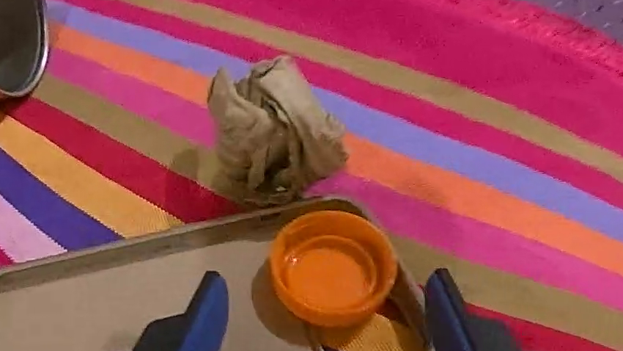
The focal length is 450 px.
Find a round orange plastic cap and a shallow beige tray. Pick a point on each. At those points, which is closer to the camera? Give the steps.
Round orange plastic cap: pixel (332, 266), depth ≈ 14.6 cm
Shallow beige tray: pixel (48, 319), depth ≈ 12.3 cm
Comparison: 12.3 < 14.6
Closer: shallow beige tray
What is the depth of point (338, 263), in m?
0.146
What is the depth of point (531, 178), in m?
0.184
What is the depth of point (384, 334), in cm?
13.4
